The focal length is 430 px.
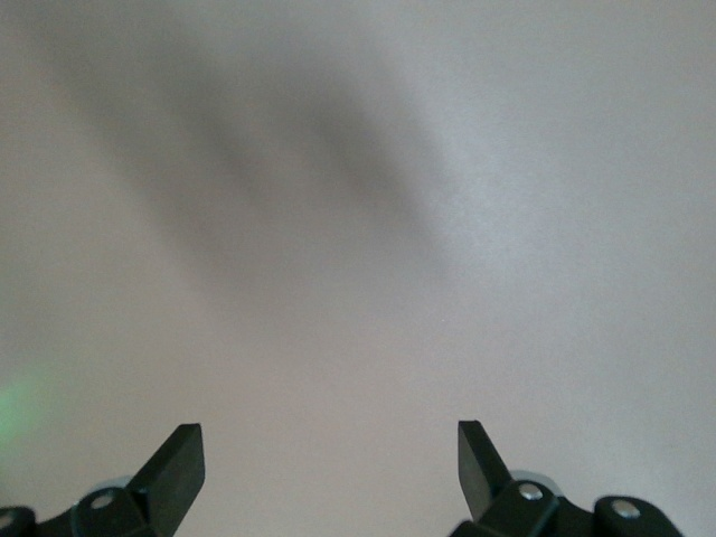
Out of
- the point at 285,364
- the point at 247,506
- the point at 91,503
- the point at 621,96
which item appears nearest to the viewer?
the point at 91,503

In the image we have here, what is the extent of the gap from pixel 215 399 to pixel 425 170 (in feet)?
1.144

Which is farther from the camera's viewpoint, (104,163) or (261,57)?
(104,163)

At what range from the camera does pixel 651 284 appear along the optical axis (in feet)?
1.311

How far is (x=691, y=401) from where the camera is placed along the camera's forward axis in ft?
1.388

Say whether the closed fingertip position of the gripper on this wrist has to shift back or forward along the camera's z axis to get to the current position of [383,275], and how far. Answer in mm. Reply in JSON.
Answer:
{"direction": "forward", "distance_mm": 270}

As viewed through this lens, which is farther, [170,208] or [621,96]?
[170,208]

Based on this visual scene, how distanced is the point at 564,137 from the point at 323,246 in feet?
0.792

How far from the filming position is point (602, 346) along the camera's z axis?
0.421 metres

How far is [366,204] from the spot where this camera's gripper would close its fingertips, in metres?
0.282

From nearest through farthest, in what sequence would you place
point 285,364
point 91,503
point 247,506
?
point 91,503, point 285,364, point 247,506

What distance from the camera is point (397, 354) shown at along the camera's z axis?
454 mm

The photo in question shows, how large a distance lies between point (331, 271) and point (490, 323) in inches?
6.59

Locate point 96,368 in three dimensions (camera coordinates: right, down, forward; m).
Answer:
(-0.316, 0.118, 0.514)

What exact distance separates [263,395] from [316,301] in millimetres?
133

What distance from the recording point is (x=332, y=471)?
1.656ft

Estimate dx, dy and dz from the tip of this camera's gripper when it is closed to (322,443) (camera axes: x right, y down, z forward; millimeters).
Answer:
(-33, 140, 332)

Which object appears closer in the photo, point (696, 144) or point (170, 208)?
point (696, 144)

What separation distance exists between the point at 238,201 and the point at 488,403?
0.331 metres

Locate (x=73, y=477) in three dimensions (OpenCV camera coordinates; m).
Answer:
(-0.379, 0.273, 0.565)

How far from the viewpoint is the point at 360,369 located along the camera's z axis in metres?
0.465

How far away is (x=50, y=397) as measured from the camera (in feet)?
1.755

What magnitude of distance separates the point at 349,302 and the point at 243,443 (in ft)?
0.738

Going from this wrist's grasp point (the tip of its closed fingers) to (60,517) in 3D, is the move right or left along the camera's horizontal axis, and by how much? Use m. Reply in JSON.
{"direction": "left", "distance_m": 0.062}

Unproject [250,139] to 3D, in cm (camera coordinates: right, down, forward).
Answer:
(-10.6, -12.6, 41.6)

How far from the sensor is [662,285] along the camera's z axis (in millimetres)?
399

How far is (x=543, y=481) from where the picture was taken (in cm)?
47.0
